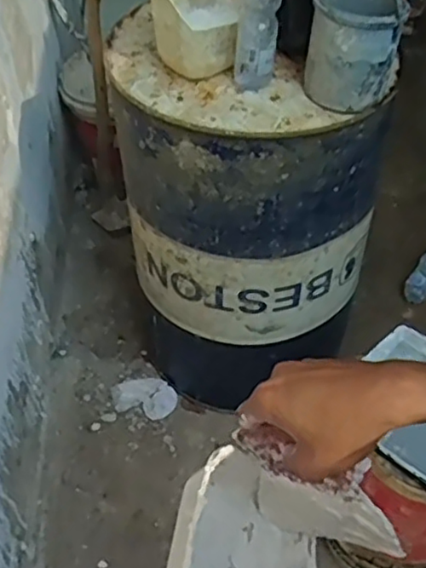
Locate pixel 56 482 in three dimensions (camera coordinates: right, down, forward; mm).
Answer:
(-393, 502, 1666)

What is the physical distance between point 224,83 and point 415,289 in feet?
3.830

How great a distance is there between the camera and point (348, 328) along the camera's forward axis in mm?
1991

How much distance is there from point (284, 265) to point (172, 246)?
24.7 cm

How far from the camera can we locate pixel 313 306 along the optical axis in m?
1.500

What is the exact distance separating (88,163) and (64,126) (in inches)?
7.40

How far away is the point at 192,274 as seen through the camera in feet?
4.704

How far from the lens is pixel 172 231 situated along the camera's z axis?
1.339 metres

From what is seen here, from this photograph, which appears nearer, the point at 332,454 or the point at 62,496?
the point at 332,454

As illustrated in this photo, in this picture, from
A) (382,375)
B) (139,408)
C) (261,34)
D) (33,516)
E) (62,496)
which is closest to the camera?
(382,375)

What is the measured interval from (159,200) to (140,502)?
809 mm

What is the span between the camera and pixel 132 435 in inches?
70.16

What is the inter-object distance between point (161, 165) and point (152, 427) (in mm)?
834

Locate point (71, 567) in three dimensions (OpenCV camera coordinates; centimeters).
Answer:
(-33.2, 66.7, 154.6)

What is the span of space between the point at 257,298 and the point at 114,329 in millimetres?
753

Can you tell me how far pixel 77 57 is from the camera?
245.2cm

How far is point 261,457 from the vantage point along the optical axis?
0.494 metres

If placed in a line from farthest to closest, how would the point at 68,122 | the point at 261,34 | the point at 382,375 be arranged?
the point at 68,122 → the point at 261,34 → the point at 382,375

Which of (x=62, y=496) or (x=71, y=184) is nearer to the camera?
(x=62, y=496)

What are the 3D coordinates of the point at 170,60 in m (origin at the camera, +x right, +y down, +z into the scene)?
(-0.078, -0.421, 1.235)

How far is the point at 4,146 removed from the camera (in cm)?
160.3

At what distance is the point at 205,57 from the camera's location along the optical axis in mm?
1173

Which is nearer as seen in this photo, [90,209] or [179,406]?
[179,406]
